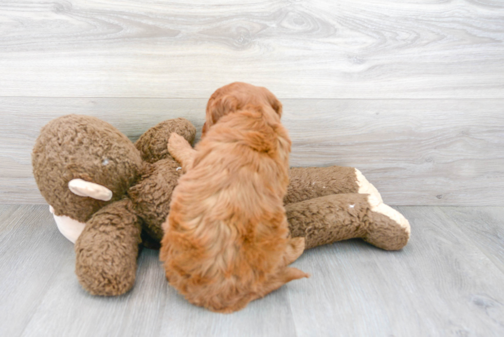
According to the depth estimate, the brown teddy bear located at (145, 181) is 68.2 centimeters from the camera.
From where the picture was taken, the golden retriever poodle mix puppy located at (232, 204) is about 56.5 centimeters away.
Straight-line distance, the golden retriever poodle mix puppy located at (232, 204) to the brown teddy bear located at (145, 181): 18.0 centimeters.
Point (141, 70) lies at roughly 75.9 centimeters from the camera.
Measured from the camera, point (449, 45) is 77.7 centimeters away.
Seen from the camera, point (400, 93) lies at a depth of 80.1 centimeters.
